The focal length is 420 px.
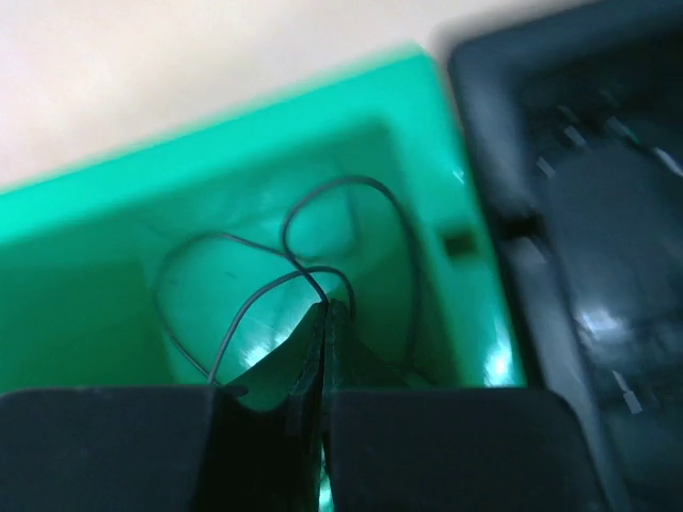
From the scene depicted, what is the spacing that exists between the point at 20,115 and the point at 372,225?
0.145 metres

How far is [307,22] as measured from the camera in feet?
0.492

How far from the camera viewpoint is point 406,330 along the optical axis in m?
0.161

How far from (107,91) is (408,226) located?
0.126m

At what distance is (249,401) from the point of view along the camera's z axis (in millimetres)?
70

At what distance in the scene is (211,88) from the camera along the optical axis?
0.155 m

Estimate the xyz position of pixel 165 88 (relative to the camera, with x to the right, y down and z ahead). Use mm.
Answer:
(-67, -64, 157)

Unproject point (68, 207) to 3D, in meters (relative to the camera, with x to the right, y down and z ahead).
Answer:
(-0.076, -0.014, 0.116)

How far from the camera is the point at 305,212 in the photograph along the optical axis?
0.162 m

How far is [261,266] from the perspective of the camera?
167 millimetres

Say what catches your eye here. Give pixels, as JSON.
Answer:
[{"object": "green bin", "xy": [213, 149]}, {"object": "black bin", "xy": [598, 213]}, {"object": "thin dark cable", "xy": [352, 179]}]

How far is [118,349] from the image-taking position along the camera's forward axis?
6.52 inches

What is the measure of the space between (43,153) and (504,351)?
0.593 feet

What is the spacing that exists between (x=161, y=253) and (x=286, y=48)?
92mm

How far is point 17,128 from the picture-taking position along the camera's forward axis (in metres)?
0.165
